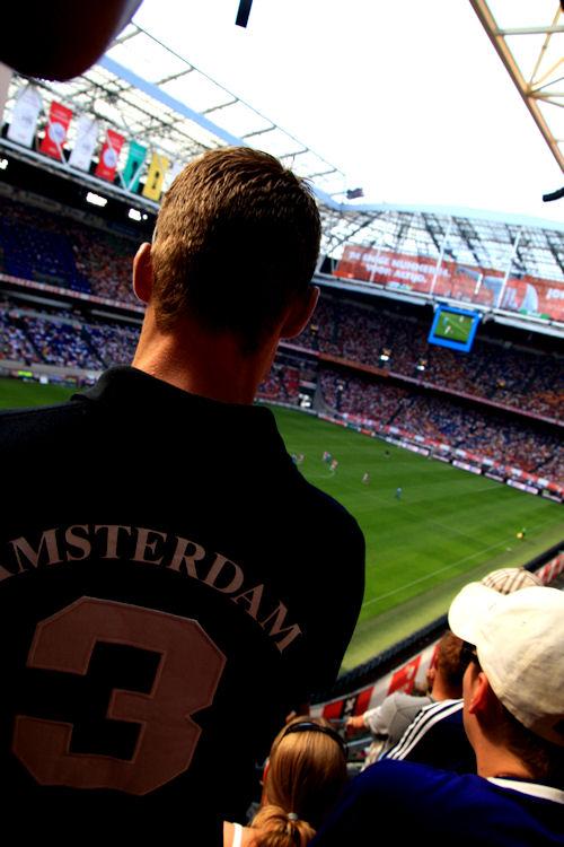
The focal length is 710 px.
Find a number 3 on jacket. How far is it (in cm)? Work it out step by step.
Position in the image: (141, 708)
Edge pixels: (51, 783), (184, 618)
Size in pixels = √((184 − 51)² + (783 − 618)²) = 212 px
Actual size ≈ 20.0 cm
Depth = focal length × actual size / size in pixels = 710 × 20.0 / 212 = 67.0 cm
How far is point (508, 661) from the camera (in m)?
0.87
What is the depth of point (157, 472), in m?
0.65
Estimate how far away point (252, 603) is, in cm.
69.7
